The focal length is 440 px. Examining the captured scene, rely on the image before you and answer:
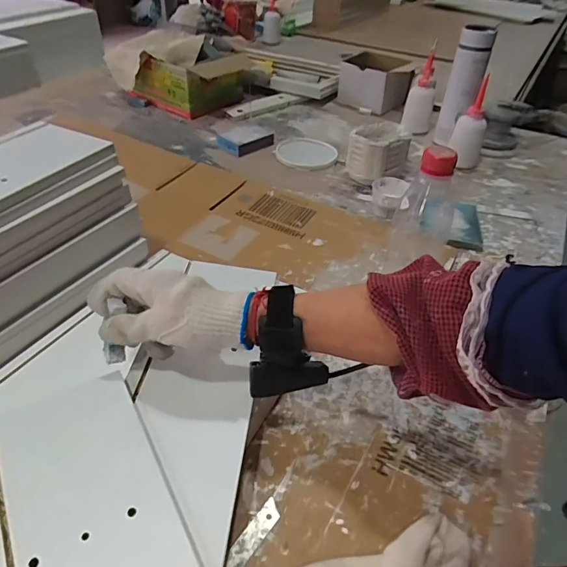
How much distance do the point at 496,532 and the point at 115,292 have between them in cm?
38.9

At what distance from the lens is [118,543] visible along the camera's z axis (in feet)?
0.998

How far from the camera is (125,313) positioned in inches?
15.18

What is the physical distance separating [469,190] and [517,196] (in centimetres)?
8.8

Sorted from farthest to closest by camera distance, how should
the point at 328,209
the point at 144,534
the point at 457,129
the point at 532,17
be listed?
the point at 532,17 → the point at 457,129 → the point at 328,209 → the point at 144,534

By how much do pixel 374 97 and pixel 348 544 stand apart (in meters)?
0.985

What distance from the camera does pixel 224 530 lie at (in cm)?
32.3

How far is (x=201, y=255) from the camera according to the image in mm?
636

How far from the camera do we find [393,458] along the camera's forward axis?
0.418m

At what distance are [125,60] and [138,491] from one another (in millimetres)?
953

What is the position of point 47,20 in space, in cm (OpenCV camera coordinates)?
(-93.0, -103.8, 174.1)

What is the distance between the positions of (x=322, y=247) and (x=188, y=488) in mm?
414

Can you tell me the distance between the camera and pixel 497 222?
29.54 inches

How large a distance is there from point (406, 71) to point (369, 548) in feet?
3.300

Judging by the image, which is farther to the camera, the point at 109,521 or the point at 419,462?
the point at 419,462

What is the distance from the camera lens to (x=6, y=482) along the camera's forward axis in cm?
32.5

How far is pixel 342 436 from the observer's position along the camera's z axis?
0.436 meters

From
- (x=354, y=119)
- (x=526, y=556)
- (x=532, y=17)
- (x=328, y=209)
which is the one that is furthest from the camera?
(x=532, y=17)

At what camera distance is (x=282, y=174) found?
2.765 ft

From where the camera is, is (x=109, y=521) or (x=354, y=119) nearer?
(x=109, y=521)

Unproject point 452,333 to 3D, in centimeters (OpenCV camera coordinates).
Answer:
(11.5, 3.4, 30.1)

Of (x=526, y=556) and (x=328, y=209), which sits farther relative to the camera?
(x=328, y=209)

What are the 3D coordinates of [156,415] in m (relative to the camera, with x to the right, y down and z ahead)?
(-0.110, 0.115, 0.383)
